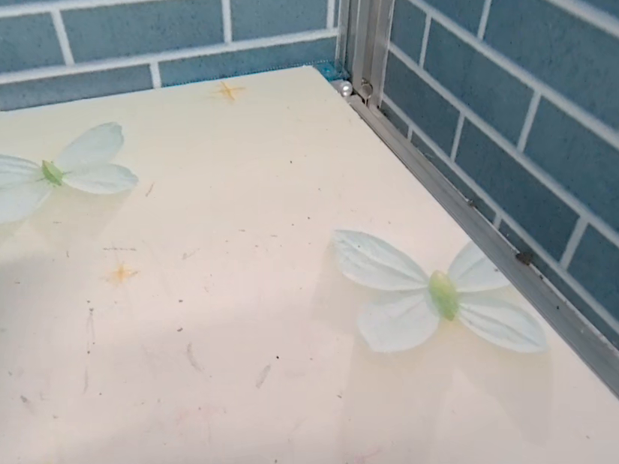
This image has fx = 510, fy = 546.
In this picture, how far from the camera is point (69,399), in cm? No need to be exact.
20 cm

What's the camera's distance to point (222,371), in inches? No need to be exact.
8 in

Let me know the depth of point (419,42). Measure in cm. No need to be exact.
43 cm

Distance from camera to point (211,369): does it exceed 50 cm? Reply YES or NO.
NO

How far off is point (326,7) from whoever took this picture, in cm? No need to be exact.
47 cm

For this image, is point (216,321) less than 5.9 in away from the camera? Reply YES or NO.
NO

